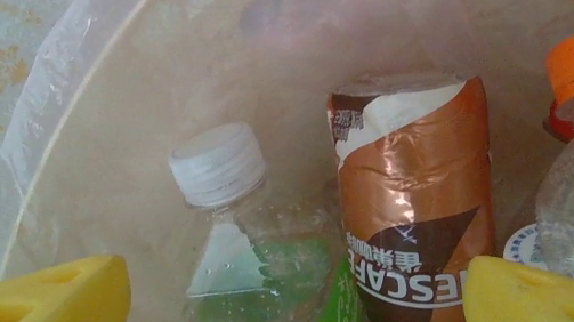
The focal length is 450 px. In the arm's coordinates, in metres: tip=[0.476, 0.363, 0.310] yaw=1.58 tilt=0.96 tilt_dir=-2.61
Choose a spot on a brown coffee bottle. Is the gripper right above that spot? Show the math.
Brown coffee bottle: pixel (417, 216)
Spot straight below the gripper: (422, 271)
Gap right in the picture: about 0.002 m
Gap up in the picture: about 0.018 m
Picture right, in the arm's axes = (cos(yaw), sin(yaw)) = (cos(1.58), sin(1.58)) = (-0.009, 1.000)
Picture up, in the arm's axes = (-sin(yaw), cos(yaw)) = (-1.000, -0.009)
Move = gap right * picture right + gap up * picture up = 0.002 * (-0.009, 1.000) + 0.018 * (-1.000, -0.009) = (-0.018, 0.002) m
Target = tip + move = (0.476, 0.363) + (-0.018, 0.002) = (0.458, 0.365) m
Distance to move = sqrt((-0.018)^2 + 0.002^2) = 0.018 m
Lined up (within 0.02 m)? 0.018 < 0.02, so yes
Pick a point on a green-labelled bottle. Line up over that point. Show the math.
Green-labelled bottle: pixel (258, 296)
Spot straight below the gripper: (422, 271)
Gap right in the picture: about -0.050 m
Gap up in the picture: about -0.008 m
Picture right, in the arm's axes = (cos(yaw), sin(yaw)) = (cos(1.58), sin(1.58)) = (-0.009, 1.000)
Picture up, in the arm's axes = (-sin(yaw), cos(yaw)) = (-1.000, -0.009)
Move = gap right * picture right + gap up * picture up = -0.050 * (-0.009, 1.000) + (-0.008) * (-1.000, -0.009) = (0.008, -0.050) m
Target = tip + move = (0.476, 0.363) + (0.008, -0.050) = (0.484, 0.313) m
Distance to move = sqrt(0.008^2 + (-0.050)^2) = 0.051 m
Already lined up (within 0.02 m)? 0.051 >= 0.02, so no
